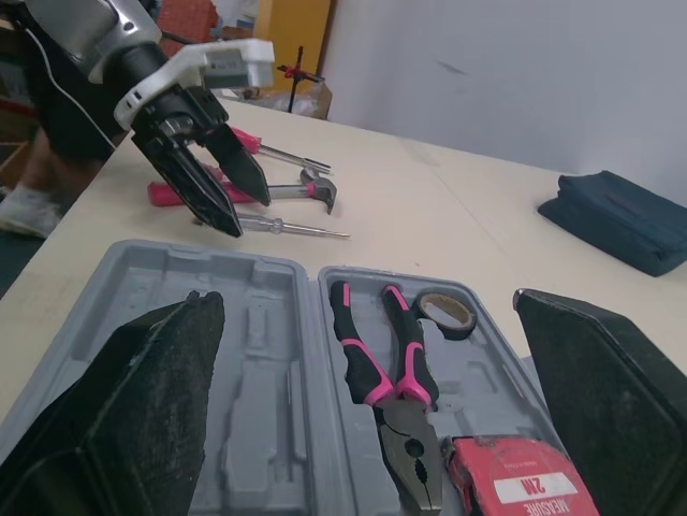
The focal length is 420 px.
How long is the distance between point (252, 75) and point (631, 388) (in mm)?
276

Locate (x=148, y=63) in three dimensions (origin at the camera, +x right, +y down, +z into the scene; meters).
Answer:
(-0.134, -0.132, 0.289)

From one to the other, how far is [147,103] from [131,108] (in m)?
0.01

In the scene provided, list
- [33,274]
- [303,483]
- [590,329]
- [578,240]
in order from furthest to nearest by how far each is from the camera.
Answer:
[578,240] → [33,274] → [303,483] → [590,329]

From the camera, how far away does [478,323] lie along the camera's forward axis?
0.29 m

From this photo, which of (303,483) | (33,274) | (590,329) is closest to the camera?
(590,329)

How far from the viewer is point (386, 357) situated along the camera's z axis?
248mm

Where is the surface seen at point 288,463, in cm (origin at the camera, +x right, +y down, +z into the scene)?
(-2.4, 8.7, 17.7)

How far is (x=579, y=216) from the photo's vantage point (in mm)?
559

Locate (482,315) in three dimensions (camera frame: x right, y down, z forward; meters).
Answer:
(0.097, 0.041, 0.299)

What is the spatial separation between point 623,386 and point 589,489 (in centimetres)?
2.3

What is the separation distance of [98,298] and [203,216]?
95 mm

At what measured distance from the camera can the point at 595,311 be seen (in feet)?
0.25

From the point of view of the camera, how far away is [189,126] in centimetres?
29.1

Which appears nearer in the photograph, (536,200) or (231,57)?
(231,57)

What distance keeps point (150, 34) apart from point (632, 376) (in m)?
0.34

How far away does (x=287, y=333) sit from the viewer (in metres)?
0.24

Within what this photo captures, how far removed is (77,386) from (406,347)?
20.5cm

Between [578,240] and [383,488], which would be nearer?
[383,488]

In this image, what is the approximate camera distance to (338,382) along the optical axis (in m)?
0.21

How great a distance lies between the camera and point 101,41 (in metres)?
0.28

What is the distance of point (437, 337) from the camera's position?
27.1 cm

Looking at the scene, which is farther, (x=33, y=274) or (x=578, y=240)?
(x=578, y=240)
